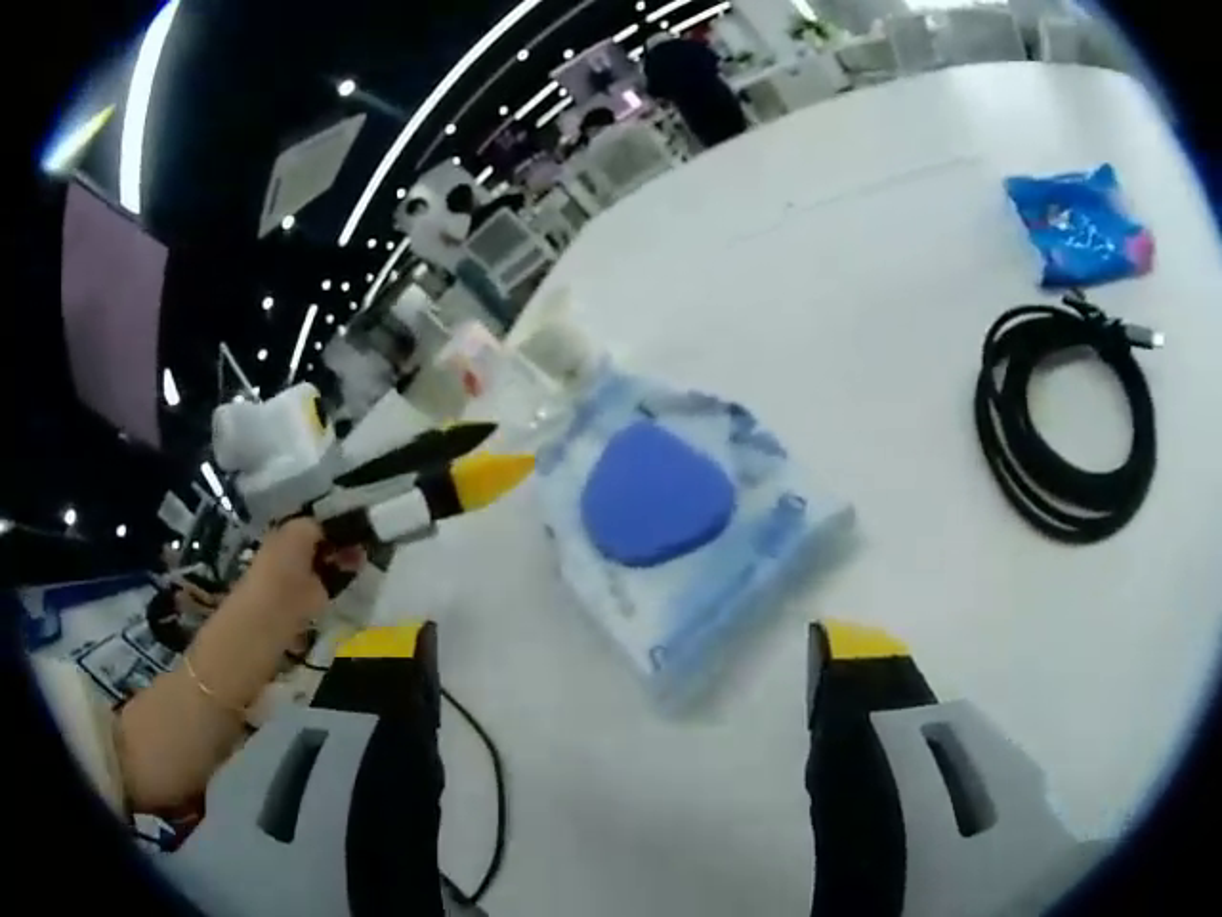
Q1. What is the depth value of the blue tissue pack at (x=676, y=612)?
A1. Around 160 millimeters.

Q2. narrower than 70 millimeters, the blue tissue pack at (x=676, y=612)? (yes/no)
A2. No.

